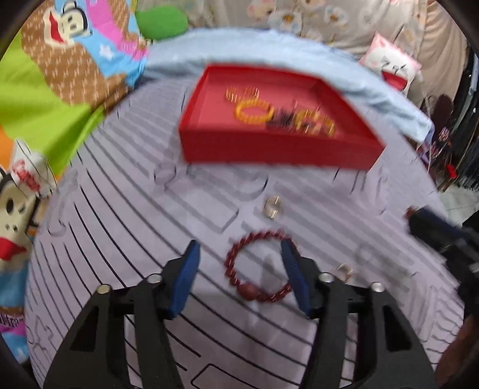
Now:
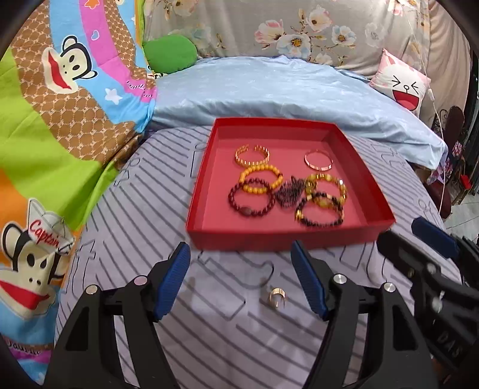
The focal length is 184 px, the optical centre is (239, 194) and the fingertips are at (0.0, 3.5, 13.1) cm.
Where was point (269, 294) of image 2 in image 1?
[264, 204]
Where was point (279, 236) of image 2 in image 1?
[272, 141]
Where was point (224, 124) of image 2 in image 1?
[215, 71]
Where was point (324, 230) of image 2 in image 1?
[315, 138]
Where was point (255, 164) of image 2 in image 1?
[246, 100]
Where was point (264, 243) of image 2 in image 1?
[257, 149]
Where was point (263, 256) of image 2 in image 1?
[255, 168]
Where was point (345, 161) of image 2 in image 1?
[331, 105]
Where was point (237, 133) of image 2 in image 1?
[227, 79]
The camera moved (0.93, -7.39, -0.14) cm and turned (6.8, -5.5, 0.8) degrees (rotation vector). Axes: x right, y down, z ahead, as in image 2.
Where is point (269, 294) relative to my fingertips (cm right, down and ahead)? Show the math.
In image 1: (264, 204)
Lens distortion: too large to triangulate
Depth: about 17.0 cm
Right of the camera: about 3.1 cm
Down from the camera: about 10.4 cm
Offset = (right, down, depth) - fingertips = (3.1, 10.4, 17.0) - (0.0, 3.5, 13.1) = (3.1, 6.9, 3.9) cm
Between the fingers? no
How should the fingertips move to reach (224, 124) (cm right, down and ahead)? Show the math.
In image 1: (215, 71)
Lens distortion: too large to triangulate
Depth: about 33.3 cm
Right of the camera: about -2.8 cm
Down from the camera: about -13.3 cm
Offset = (right, down, depth) - fingertips = (-2.8, -13.3, 33.3) - (0.0, 3.5, 13.1) = (-2.8, -16.8, 20.2) cm
Between the fingers? no
